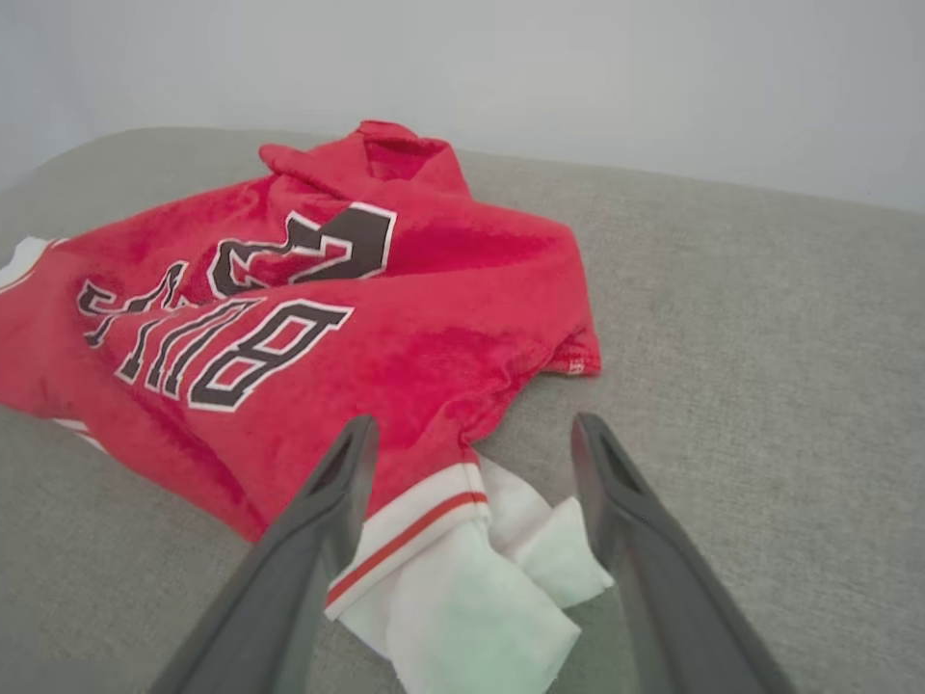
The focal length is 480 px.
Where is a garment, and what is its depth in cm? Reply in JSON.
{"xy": [321, 295], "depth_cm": 21.4}
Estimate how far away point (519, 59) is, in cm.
48.2
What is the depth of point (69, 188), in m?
0.434
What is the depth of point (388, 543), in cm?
15.6
